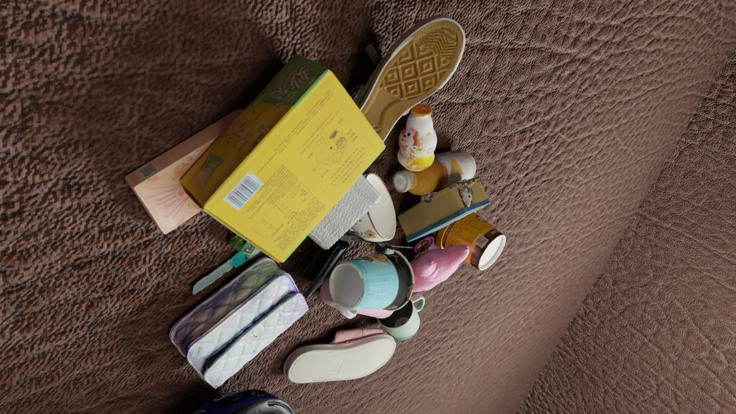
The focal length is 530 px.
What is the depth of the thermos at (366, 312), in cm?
100.8
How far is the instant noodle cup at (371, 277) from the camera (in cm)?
89.6
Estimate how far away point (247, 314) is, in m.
0.765
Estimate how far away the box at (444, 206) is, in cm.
98.4
